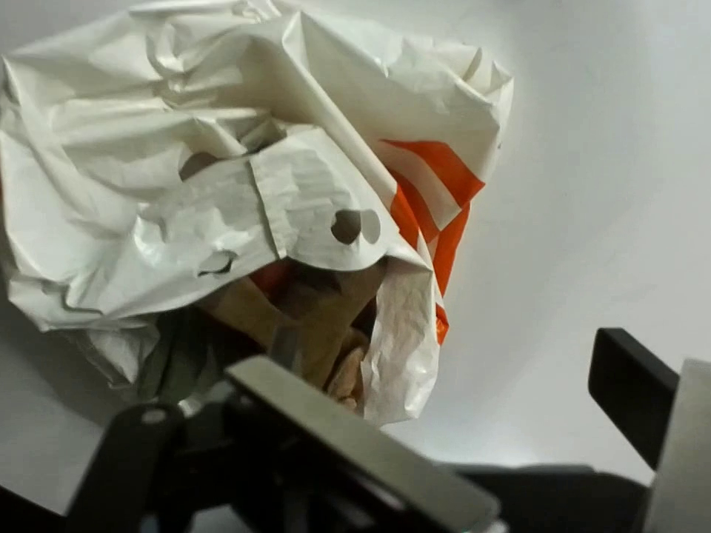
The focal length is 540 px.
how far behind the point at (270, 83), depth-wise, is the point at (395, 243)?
From the viewpoint, the point at (395, 243) is farther than the point at (270, 83) by approximately 55 mm.

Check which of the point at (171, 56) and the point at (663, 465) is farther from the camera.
Between the point at (171, 56) and the point at (663, 465), the more distant from the lens is the point at (171, 56).

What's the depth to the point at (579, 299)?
The distance from the camera to the point at (579, 299) is 463 mm.

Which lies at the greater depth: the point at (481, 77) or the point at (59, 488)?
For the point at (481, 77) versus the point at (59, 488), the deeper object is the point at (59, 488).

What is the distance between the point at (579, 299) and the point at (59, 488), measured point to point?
The distance separating the point at (579, 299) and the point at (59, 488) is roughly 640 mm.

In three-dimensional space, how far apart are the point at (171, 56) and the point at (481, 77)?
distance from the point at (171, 56) to the point at (481, 77) is roughly 183 mm

